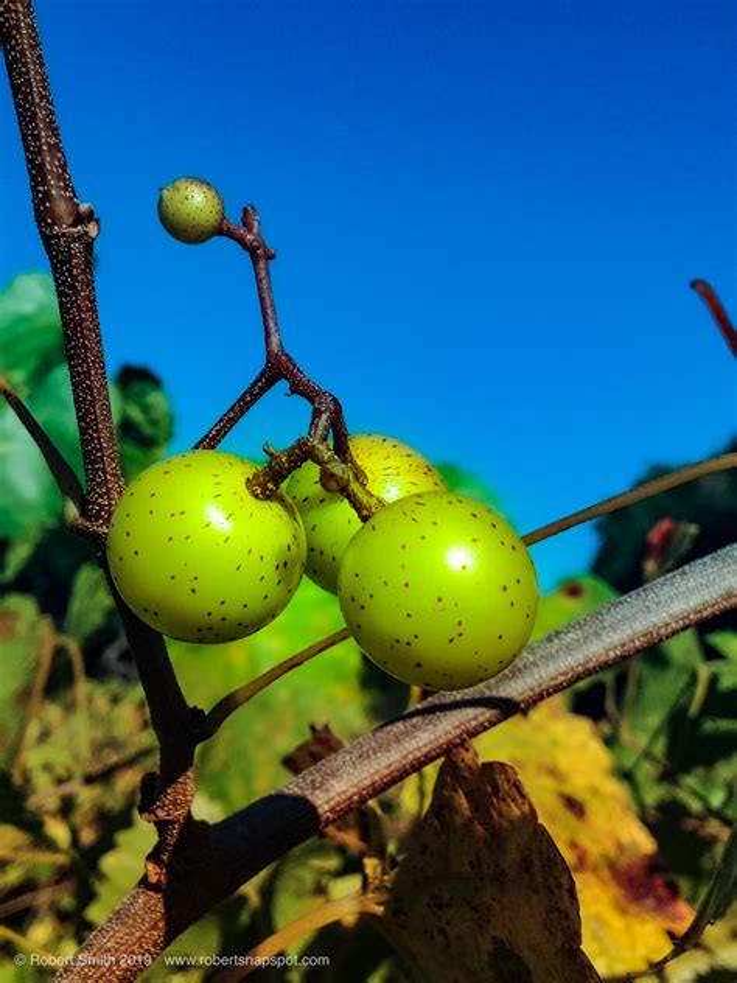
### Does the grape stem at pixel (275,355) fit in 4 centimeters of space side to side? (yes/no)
Yes.

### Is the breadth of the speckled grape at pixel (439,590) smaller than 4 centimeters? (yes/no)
Yes.

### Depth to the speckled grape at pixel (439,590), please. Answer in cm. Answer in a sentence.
From where the picture was taken, the speckled grape at pixel (439,590) is about 18.5 centimeters away.

